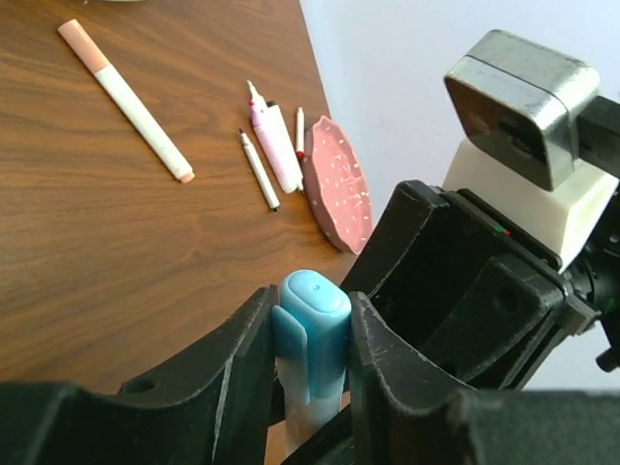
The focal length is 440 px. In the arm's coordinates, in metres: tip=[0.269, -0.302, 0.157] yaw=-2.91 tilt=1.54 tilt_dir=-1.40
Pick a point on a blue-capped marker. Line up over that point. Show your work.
Blue-capped marker: pixel (311, 317)
Spot straight below the gripper: (33, 374)
Error right in the image ~ -0.018 m, after correcting for the viewing angle (in raw pixels, the point is right of the landing spot)
Error up in the image ~ -0.015 m, after correcting for the viewing angle (in raw pixels, the point is above the landing spot)
Image right, in the arm's axes = (cos(yaw), sin(yaw)) = (cos(-2.91), sin(-2.91)) = (-0.973, -0.230)
Image up, in the arm's axes = (-sin(yaw), cos(yaw)) = (0.230, -0.973)
Move = error right * image right + error up * image up = -0.018 * (-0.973, -0.230) + (-0.015) * (0.230, -0.973) = (0.014, 0.019) m
Goal = tip + move = (0.269, -0.302) + (0.014, 0.019) = (0.283, -0.283) m
Distance to move = sqrt(0.014**2 + 0.019**2) = 0.024 m
Lined up before moving (within 0.02 m)? 0.024 >= 0.02, so no
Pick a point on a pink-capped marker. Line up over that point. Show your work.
Pink-capped marker: pixel (72, 32)
Spot straight below the gripper: (33, 374)
Error right in the image ~ -0.068 m, after correcting for the viewing angle (in raw pixels, the point is right of the landing spot)
Error up in the image ~ 0.186 m
Image right, in the arm's axes = (cos(yaw), sin(yaw)) = (cos(-2.91), sin(-2.91)) = (-0.973, -0.230)
Image up, in the arm's axes = (-sin(yaw), cos(yaw)) = (0.230, -0.973)
Move = error right * image right + error up * image up = -0.068 * (-0.973, -0.230) + 0.186 * (0.230, -0.973) = (0.109, -0.165) m
Goal = tip + move = (0.269, -0.302) + (0.109, -0.165) = (0.378, -0.467) m
Distance to move = sqrt(0.109**2 + (-0.165)**2) = 0.198 m
Lined up before moving (within 0.02 m)? 0.198 >= 0.02, so no
